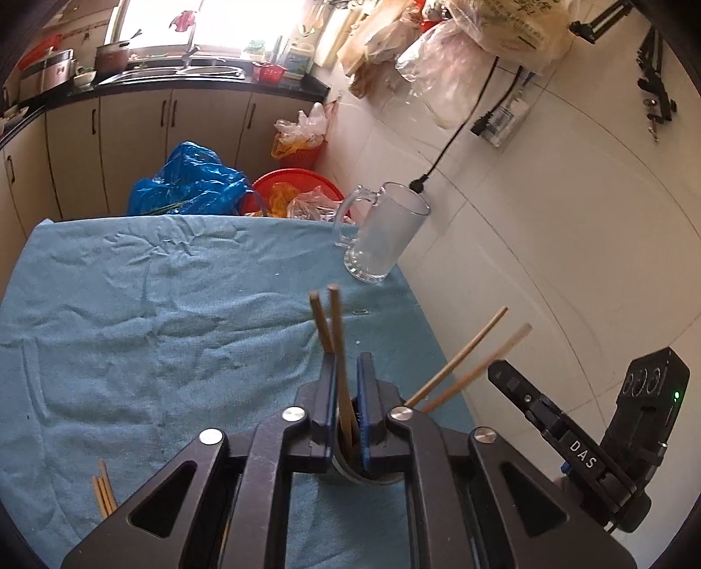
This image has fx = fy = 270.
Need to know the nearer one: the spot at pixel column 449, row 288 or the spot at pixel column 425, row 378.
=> The spot at pixel column 425, row 378
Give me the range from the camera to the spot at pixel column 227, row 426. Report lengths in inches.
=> Around 8.9 inches
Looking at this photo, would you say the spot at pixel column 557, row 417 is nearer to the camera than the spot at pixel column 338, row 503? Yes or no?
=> Yes
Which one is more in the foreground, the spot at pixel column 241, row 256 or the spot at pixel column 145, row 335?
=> The spot at pixel column 145, row 335
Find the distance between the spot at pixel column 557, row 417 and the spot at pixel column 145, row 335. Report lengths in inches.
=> Around 14.7 inches
